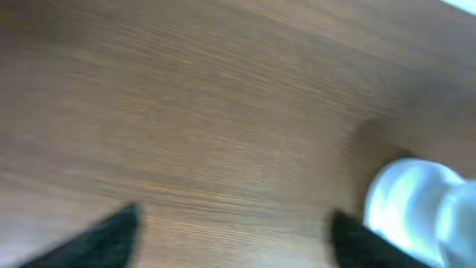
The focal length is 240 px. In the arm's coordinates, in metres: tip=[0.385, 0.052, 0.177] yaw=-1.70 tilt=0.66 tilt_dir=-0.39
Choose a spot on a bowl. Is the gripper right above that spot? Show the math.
Bowl: at (420, 205)
Where the gripper would land: (205, 192)
Error right in the picture: about 0.244 m
Error up in the picture: about -0.013 m
Picture right, in the arm's axes = (cos(yaw), sin(yaw)) = (cos(-1.70), sin(-1.70)) = (-0.129, -0.992)
Picture up, in the arm's axes = (-sin(yaw), cos(yaw)) = (0.992, -0.129)
Move = error right * picture right + error up * picture up = 0.244 * (-0.129, -0.992) + (-0.013) * (0.992, -0.129) = (-0.044, -0.240) m
Goal = tip + move = (0.385, 0.052) + (-0.044, -0.240) = (0.341, -0.188) m
Length of the move = sqrt((-0.044)^2 + (-0.240)^2) = 0.244 m
Lined up (within 0.02 m)? 0.244 >= 0.02, so no
